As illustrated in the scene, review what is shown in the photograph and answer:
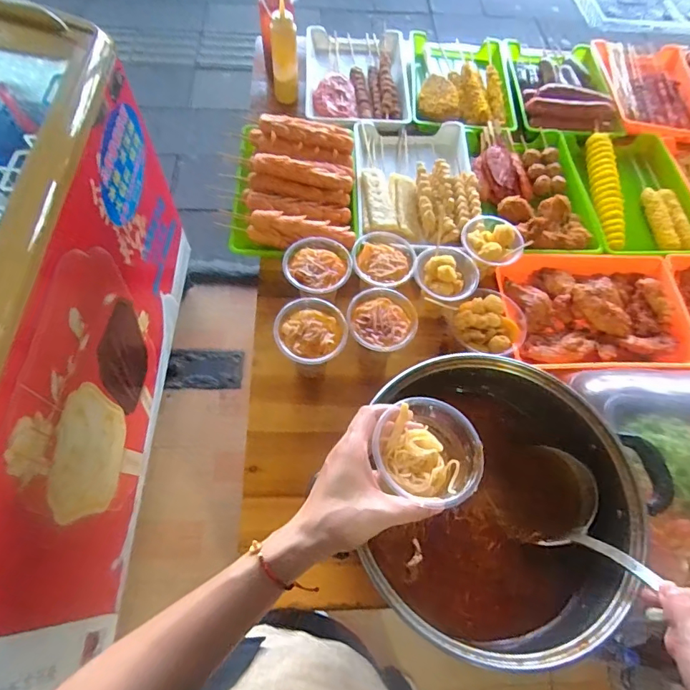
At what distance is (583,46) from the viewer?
109.7 centimetres

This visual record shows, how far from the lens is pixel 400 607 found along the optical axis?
41.8 cm

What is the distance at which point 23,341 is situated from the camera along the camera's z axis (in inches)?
28.42

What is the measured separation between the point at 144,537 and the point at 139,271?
716 millimetres

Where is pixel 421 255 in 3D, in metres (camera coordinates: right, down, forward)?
(0.115, -0.133, 0.682)

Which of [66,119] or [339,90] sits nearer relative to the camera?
[66,119]

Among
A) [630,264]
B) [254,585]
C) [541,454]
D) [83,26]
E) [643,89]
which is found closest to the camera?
[254,585]

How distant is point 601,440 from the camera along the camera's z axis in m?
0.509

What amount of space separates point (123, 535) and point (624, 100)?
5.020 ft

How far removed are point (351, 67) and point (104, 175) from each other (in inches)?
23.10

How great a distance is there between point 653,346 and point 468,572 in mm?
474

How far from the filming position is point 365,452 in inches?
14.70

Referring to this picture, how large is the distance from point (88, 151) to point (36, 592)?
83.8cm

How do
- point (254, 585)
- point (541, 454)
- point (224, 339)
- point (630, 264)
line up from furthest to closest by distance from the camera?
1. point (224, 339)
2. point (630, 264)
3. point (541, 454)
4. point (254, 585)

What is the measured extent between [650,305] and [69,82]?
45.19 inches

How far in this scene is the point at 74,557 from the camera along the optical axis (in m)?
0.927

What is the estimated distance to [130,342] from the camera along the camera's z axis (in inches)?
45.61

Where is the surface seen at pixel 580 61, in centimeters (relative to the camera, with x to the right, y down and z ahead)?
(54.1, -65.1, 104.9)

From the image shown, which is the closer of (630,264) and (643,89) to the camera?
(630,264)

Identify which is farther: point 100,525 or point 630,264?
point 100,525

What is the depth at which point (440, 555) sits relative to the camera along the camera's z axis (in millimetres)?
513

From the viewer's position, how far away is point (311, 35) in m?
1.039

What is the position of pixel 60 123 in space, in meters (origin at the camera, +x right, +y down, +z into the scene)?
(-0.539, -0.420, 0.864)
